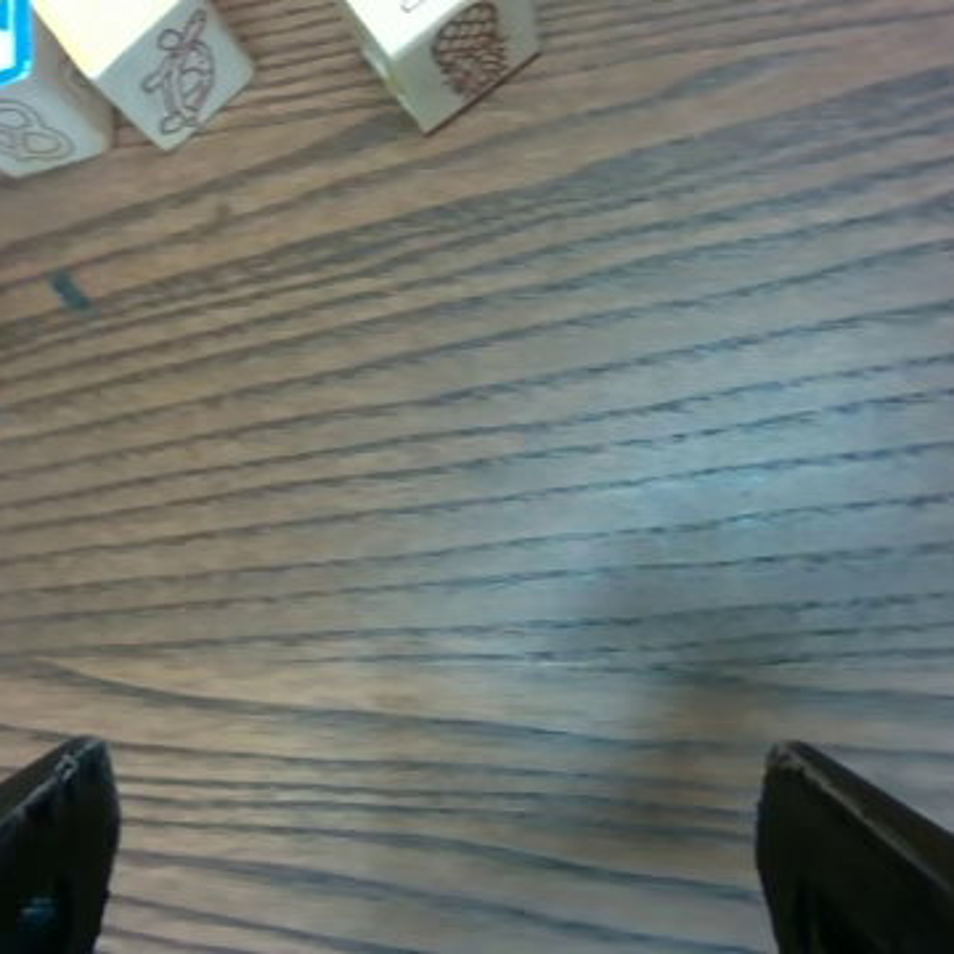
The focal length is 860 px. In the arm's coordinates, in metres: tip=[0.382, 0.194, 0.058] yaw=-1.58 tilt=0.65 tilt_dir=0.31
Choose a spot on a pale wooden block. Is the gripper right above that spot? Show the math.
Pale wooden block: pixel (155, 49)
Where the gripper would land: (518, 727)
Error right in the image ≈ -0.071 m
Error up in the image ≈ 0.137 m
Image right, in the arm's axes = (cos(yaw), sin(yaw)) = (cos(-1.58), sin(-1.58)) = (-0.009, -1.000)
Image up, in the arm's axes = (-sin(yaw), cos(yaw)) = (1.000, -0.009)
Move = error right × image right + error up × image up = -0.071 × (-0.009, -1.000) + 0.137 × (1.000, -0.009) = (0.138, 0.070) m
Goal = tip + move = (0.382, 0.194) + (0.138, 0.070) = (0.520, 0.264) m
Distance to move = √(0.138² + 0.070²) = 0.155 m
Lined up (within 0.02 m)? 0.155 ≥ 0.02, so no
